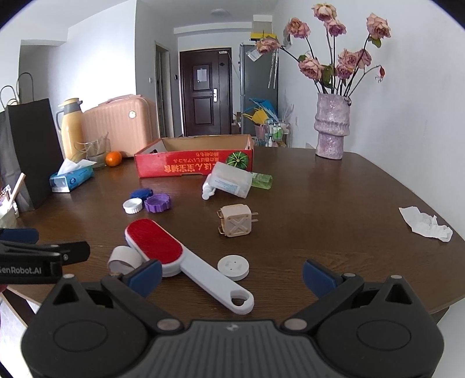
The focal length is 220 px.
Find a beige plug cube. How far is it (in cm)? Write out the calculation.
Position in the image: (236, 217)
Opposite edges: (236, 204), (239, 235)
Span in pixels = sqrt((239 - 236)^2 + (235 - 204)^2) = 31 px
True span: about 4.9 cm
Depth = focal length * true span / span in pixels = 220 * 4.9 / 31 = 34.8 cm
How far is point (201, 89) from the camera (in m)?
4.367
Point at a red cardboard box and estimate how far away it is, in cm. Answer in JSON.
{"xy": [191, 155], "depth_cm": 54.5}
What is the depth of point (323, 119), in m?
0.669
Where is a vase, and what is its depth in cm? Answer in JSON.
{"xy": [333, 108], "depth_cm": 62.8}
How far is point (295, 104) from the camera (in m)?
1.944
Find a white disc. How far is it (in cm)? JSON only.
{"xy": [233, 265], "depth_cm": 27.4}
